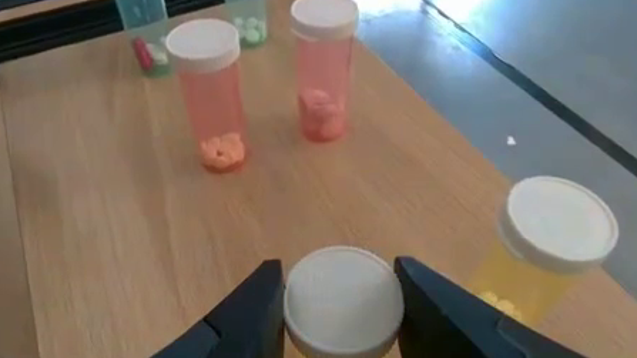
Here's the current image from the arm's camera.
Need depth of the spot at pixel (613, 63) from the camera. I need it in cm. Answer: 202.9 cm
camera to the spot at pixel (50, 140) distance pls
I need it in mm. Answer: 218 mm
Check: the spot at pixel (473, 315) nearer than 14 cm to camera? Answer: yes
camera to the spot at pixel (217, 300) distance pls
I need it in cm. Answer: 16.5 cm
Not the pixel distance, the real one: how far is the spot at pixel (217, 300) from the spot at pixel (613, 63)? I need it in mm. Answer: 2328 mm
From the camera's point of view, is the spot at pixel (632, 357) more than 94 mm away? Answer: yes
